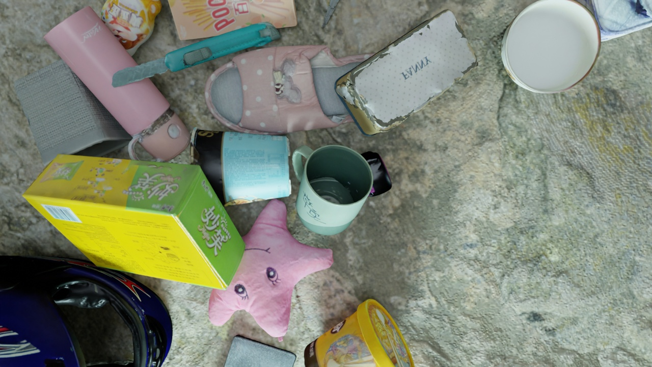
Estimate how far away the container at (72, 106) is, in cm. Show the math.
Opposite edges: (59, 59), (101, 156)
Real size ≈ 13.6 cm
Apparent size = √((101 - 59)² + (156 - 59)²) = 106 px
Focal length ≈ 470 px
Depth = focal length · real size / apparent size = 470 · 13.6 / 106 = 60.3 cm
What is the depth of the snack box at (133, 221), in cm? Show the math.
Opposite edges: (23, 194), (238, 232)
Real size ≈ 26.4 cm
Apparent size = √((238 - 23)² + (232 - 194)²) = 218 px
Depth = focal length · real size / apparent size = 470 · 26.4 / 218 = 56.9 cm
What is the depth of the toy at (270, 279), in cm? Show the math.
Opposite edges: (285, 206), (210, 321)
Real size ≈ 18.7 cm
Apparent size = √((285 - 210)² + (321 - 206)²) = 137 px
Depth = focal length · real size / apparent size = 470 · 18.7 / 137 = 64.2 cm
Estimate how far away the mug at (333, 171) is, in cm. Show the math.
Opposite edges: (332, 145), (332, 234)
Real size ≈ 11.4 cm
Apparent size = 234 - 145 = 89 px
Depth = focal length · real size / apparent size = 470 · 11.4 / 89 = 60.2 cm
